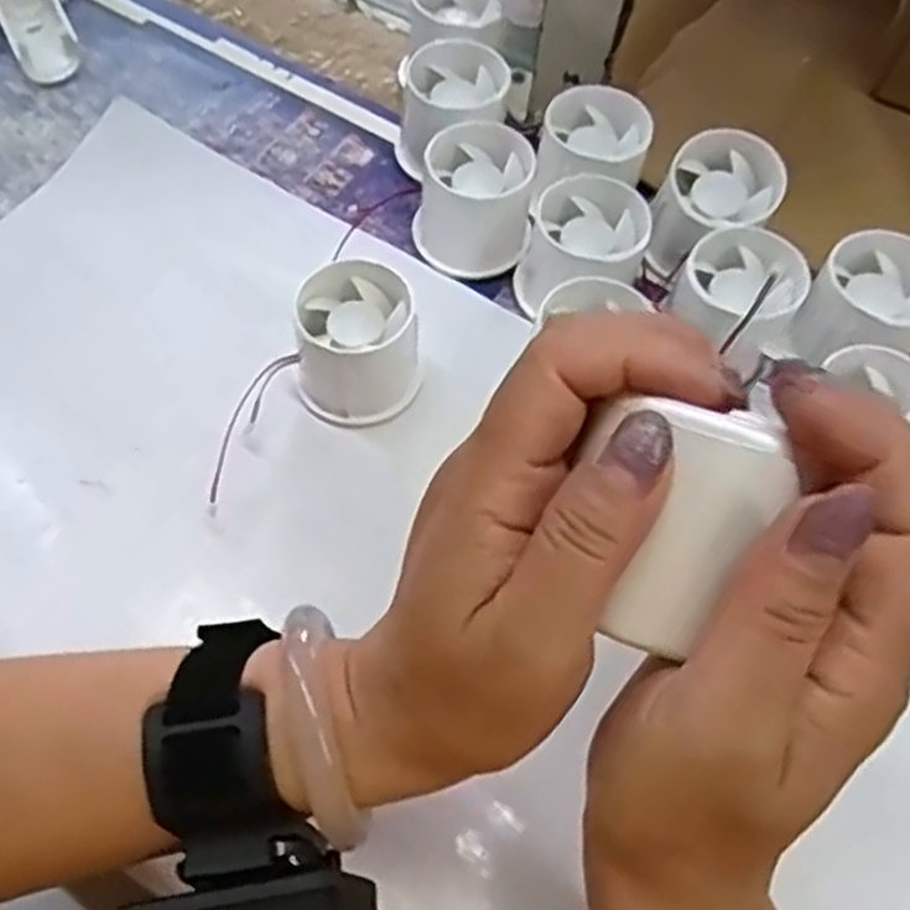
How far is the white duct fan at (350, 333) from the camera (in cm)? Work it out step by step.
Opposite edges: (357, 258), (357, 427)
True span: about 7.4 cm
Apparent span = 427 - 258 = 169 px
Focal length: about 910 px
Distance = focal length * true span / apparent span = 910 * 7.4 / 169 = 39.8 cm
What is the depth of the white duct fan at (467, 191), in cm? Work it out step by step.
Opposite edges: (474, 120), (474, 280)
True span: about 7.7 cm
Apparent span = 280 - 120 = 160 px
Distance = focal length * true span / apparent span = 910 * 7.7 / 160 = 43.8 cm
